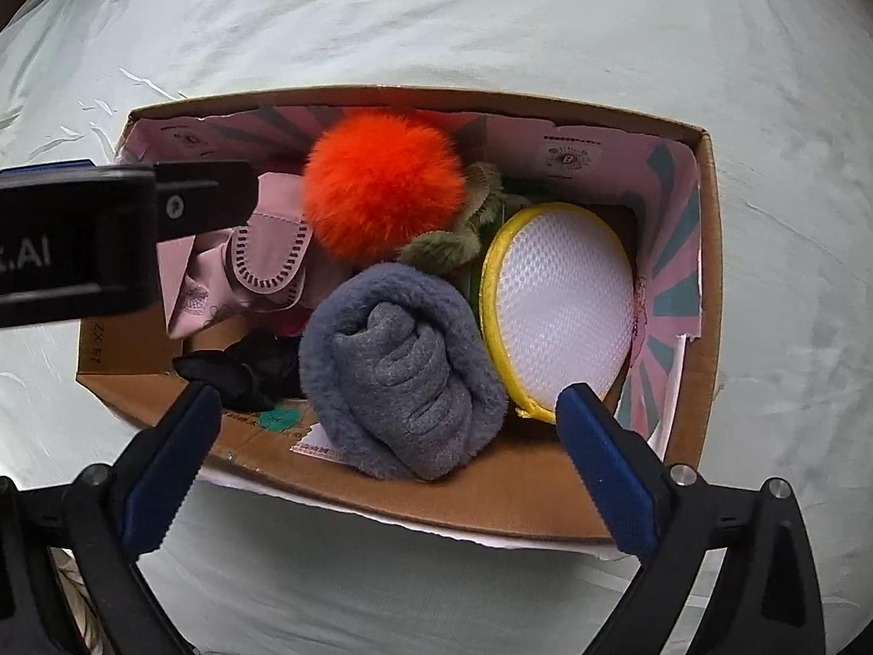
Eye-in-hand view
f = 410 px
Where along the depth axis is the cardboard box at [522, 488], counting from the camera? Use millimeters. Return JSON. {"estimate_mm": 139}
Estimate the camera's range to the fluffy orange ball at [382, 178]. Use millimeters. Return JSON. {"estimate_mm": 144}
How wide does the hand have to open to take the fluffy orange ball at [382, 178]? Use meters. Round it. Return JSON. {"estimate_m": 0.06}
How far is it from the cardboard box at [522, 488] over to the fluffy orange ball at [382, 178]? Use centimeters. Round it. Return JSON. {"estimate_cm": 13}
